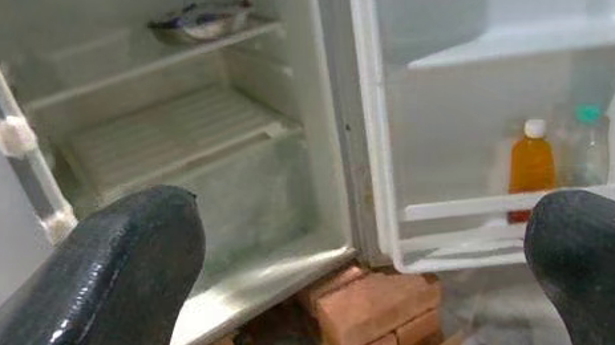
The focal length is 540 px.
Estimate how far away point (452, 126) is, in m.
0.771
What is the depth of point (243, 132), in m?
0.870
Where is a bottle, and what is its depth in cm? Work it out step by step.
Position in the image: (590, 153)
Opposite edges: (573, 144), (607, 149)
Size in pixels = sqrt((607 - 573)^2 + (149 - 144)^2) = 34 px
Real size ≈ 4.7 cm
Distance from the camera = focal length * real size / size in pixels = 540 * 4.7 / 34 = 74.6 cm
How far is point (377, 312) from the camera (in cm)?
90.8
